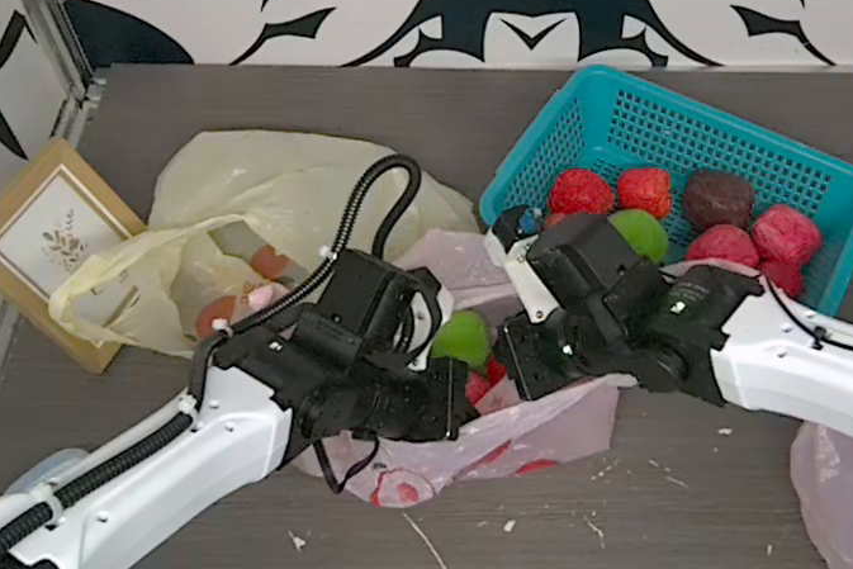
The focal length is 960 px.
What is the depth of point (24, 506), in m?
0.453
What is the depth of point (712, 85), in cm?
126.0
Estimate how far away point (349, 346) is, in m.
0.660
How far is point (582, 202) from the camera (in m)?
1.029
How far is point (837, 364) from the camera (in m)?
0.544
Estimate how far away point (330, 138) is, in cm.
106.5
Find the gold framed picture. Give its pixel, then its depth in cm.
(58, 214), 93.0 cm
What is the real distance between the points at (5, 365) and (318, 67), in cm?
50.3
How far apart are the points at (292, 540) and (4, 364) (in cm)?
38.9
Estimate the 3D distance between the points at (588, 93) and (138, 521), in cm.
72.0
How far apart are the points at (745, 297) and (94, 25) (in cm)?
94.0
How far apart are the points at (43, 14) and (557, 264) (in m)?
0.804
